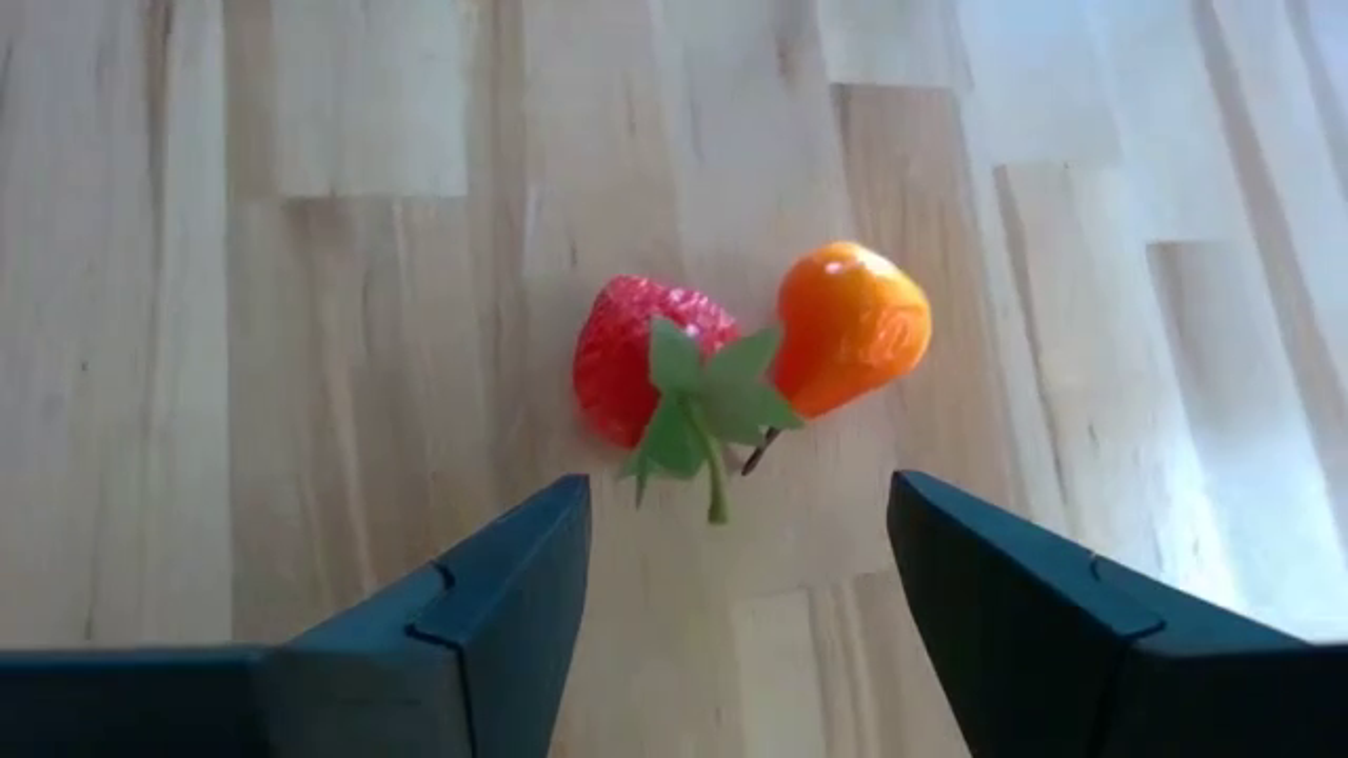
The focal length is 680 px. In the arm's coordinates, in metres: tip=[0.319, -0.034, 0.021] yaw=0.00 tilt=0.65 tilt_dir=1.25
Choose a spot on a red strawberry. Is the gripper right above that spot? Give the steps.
Red strawberry: at (643, 356)
Spot straight below the gripper: (702, 506)
Error right in the picture ≈ -0.017 m
Error up in the picture ≈ 0.023 m
Picture right, in the arm's axes = (cos(yaw), sin(yaw)) = (cos(0.00), sin(0.00)) = (1.000, 0.000)
Picture up, in the arm's axes = (-sin(yaw), cos(yaw)) = (0.000, 1.000)
Move = error right * picture right + error up * picture up = -0.017 * (1.000, 0.000) + 0.023 * (0.000, 1.000) = (-0.017, 0.023) m
New position = tip + move = (0.319, -0.034) + (-0.017, 0.023) = (0.302, -0.011) m
Length of the move = sqrt((-0.017)^2 + 0.023^2) = 0.029 m
Lined up (within 0.02 m)? 0.029 >= 0.02, so no
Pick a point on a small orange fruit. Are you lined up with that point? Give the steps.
Small orange fruit: at (854, 325)
Spot straight below the gripper: (702, 506)
Error right in the picture ≈ 0.024 m
Error up in the picture ≈ 0.033 m
Picture right, in the arm's axes = (cos(yaw), sin(yaw)) = (cos(0.00), sin(0.00)) = (1.000, 0.000)
Picture up, in the arm's axes = (-sin(yaw), cos(yaw)) = (0.000, 1.000)
Move = error right * picture right + error up * picture up = 0.024 * (1.000, 0.000) + 0.033 * (0.000, 1.000) = (0.024, 0.033) m
New position = tip + move = (0.319, -0.034) + (0.024, 0.033) = (0.343, -0.001) m
Length of the move = sqrt(0.024^2 + 0.033^2) = 0.041 m
Lined up (within 0.02 m)? 0.041 >= 0.02, so no
